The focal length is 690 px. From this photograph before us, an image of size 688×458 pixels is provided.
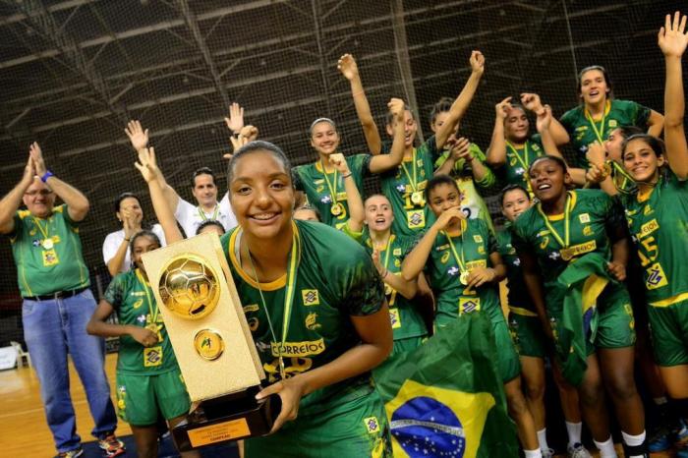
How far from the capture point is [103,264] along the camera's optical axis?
508 inches

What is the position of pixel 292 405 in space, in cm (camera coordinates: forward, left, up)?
(181, 14, -46)

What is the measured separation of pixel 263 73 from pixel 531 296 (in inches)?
396

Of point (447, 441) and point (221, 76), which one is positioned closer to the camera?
point (447, 441)

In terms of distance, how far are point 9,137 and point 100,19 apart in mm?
3062

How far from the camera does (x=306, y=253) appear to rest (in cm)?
206

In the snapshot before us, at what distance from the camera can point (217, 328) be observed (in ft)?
6.02

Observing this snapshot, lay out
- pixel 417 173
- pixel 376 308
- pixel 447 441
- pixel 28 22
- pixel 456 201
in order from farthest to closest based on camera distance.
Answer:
pixel 28 22, pixel 417 173, pixel 456 201, pixel 447 441, pixel 376 308

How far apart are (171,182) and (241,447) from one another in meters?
10.5

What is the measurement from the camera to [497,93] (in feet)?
43.4

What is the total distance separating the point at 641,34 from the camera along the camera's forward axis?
1177 cm

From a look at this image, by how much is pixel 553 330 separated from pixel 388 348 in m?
1.98

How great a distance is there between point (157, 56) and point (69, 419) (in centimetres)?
877

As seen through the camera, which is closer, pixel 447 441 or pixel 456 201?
pixel 447 441

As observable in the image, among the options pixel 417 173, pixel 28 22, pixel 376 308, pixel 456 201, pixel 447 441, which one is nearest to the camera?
pixel 376 308

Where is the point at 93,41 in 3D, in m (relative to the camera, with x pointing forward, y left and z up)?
(12.19, 4.44, 3.32)

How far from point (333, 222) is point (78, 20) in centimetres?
881

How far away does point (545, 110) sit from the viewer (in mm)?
4738

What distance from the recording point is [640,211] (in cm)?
375

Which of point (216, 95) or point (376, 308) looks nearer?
point (376, 308)

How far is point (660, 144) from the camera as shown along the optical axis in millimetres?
3711

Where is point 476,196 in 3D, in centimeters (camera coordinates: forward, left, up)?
(496, -95, 24)

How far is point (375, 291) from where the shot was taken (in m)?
2.05
